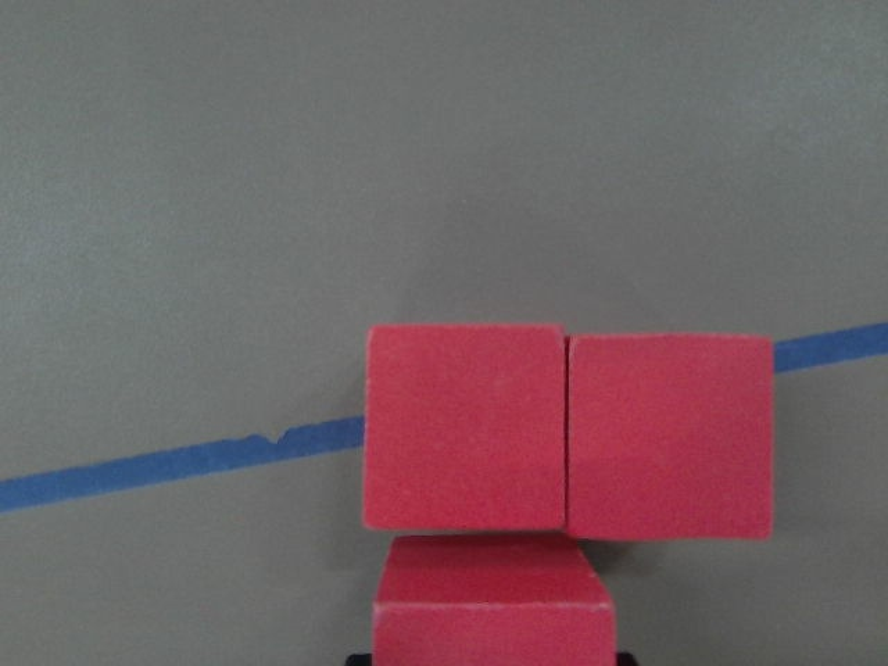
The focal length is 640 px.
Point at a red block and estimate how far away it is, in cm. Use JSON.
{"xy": [464, 600], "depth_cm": 14.1}
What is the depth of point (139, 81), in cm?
21.3
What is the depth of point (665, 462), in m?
0.159
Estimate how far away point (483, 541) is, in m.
0.181
